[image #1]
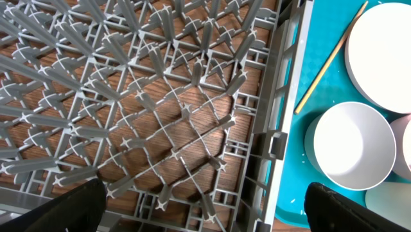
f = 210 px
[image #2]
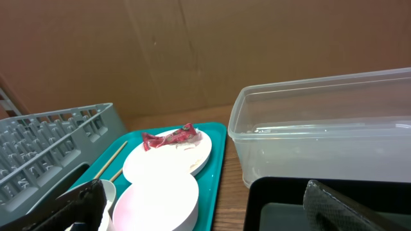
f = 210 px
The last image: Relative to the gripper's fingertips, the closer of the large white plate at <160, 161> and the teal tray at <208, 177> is the teal tray.
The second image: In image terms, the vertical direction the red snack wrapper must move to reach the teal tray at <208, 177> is down.
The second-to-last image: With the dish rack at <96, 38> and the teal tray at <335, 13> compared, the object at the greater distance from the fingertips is the teal tray.
